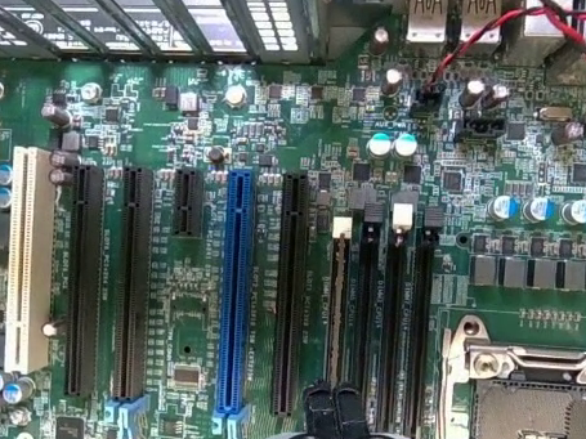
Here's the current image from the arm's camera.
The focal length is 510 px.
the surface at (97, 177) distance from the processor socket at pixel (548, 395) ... 18.7 centimeters.
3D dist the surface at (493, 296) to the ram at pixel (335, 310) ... 6.4 centimeters.
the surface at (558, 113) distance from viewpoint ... 18.3 centimeters.
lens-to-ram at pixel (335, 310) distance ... 16.1 centimeters.
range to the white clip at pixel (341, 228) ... 17.0 centimeters.
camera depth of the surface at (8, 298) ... 18.6 centimeters.
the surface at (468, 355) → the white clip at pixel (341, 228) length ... 6.8 centimeters.
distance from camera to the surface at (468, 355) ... 18.2 centimeters.
